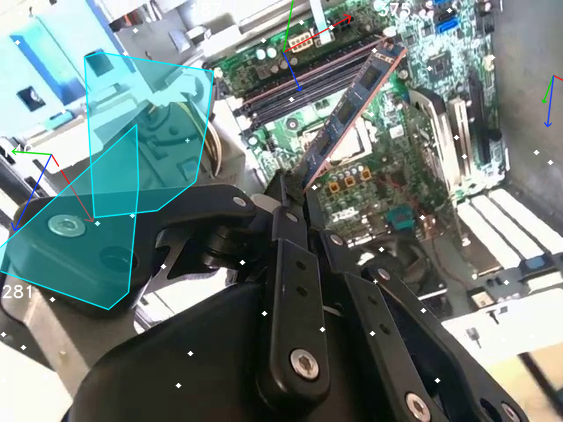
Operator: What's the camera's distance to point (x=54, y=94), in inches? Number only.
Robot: 7.0
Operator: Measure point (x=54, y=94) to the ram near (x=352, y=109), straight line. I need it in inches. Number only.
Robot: 5.9
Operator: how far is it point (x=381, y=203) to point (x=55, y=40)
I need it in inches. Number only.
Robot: 13.2
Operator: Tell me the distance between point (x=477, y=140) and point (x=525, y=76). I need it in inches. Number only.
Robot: 3.1
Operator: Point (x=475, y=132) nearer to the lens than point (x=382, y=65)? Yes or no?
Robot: no
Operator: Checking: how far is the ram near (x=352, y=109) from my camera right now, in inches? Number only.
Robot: 5.6
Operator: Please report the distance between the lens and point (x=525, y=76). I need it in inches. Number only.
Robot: 11.4
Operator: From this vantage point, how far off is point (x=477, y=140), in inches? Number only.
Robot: 14.1
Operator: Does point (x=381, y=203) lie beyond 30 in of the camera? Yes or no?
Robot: no
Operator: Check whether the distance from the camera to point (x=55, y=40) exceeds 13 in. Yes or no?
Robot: no
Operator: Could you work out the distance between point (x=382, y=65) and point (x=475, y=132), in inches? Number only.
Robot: 10.6
